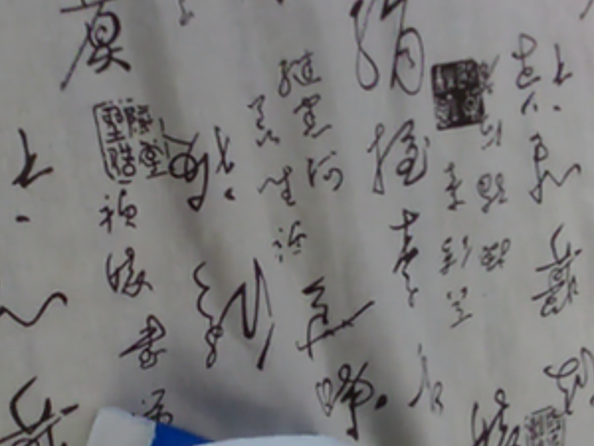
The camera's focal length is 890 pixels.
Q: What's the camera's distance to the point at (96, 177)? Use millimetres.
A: about 325 millimetres
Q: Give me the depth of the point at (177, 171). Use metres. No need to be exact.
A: about 0.34 metres
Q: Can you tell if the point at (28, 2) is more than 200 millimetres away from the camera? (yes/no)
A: yes
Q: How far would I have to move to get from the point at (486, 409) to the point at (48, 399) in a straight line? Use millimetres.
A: about 226 millimetres
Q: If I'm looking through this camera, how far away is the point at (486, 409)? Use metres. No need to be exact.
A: about 0.45 metres
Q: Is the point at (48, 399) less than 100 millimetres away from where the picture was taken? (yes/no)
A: no
